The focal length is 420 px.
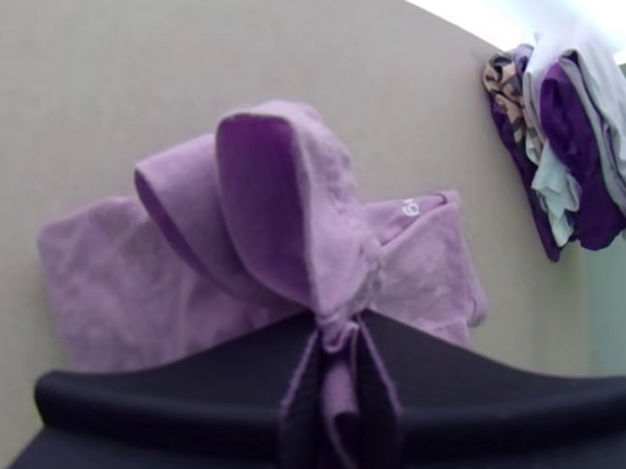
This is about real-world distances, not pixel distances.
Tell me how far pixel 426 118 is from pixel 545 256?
12.70 inches

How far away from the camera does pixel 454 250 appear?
39.7 centimetres

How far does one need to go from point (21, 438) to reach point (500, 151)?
2.029 ft

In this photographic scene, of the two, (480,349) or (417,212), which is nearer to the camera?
(417,212)

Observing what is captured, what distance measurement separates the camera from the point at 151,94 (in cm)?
27.6

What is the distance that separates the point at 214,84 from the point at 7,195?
0.176m

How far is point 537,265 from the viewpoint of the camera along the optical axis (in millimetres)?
568

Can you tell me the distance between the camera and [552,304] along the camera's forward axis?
590mm

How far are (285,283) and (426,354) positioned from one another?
2.15 inches

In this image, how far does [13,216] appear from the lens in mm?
215

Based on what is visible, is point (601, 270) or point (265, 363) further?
point (601, 270)

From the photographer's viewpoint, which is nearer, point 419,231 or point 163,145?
point 163,145

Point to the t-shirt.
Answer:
[294, 202]

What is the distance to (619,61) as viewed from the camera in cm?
78.4

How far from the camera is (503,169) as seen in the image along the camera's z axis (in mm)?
539

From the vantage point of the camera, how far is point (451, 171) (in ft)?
1.523

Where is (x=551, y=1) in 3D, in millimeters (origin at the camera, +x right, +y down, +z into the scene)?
(425, -414, 577)

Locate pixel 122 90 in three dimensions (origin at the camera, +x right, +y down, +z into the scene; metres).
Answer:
(-0.137, -0.100, 0.263)
